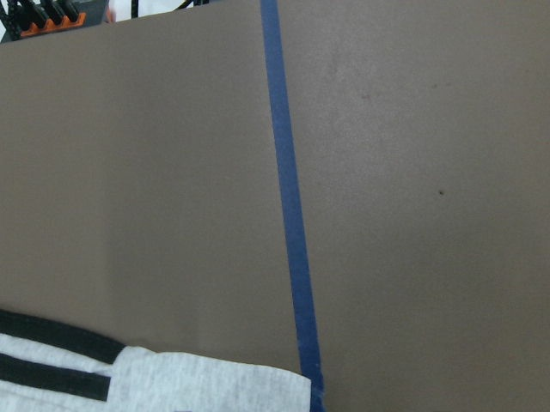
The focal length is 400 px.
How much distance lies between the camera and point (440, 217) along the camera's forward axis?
0.199 m

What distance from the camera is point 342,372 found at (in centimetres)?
18.8

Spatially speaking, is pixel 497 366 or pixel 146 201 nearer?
pixel 497 366

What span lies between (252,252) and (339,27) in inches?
5.49

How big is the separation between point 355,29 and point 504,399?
204mm

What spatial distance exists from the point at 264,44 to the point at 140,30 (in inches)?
3.09

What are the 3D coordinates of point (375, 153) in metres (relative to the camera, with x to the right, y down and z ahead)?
(0.053, -0.027, 0.211)

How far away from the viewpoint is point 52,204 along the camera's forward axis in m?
0.224

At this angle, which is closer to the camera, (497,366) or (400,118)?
(497,366)

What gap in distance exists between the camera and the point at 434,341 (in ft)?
0.612

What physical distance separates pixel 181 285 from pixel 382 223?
10.8 cm

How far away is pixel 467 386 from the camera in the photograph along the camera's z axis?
18.1 centimetres

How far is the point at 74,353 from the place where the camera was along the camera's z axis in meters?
0.203

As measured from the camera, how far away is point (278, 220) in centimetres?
20.8

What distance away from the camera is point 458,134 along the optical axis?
208 millimetres

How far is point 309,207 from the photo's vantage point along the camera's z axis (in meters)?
0.208

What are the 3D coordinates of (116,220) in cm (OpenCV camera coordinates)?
(-8.8, 0.8, 21.8)

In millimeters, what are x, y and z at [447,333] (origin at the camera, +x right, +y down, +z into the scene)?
(80, 61, 187)

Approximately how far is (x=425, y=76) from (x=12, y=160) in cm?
24.2

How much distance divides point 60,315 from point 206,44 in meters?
0.173
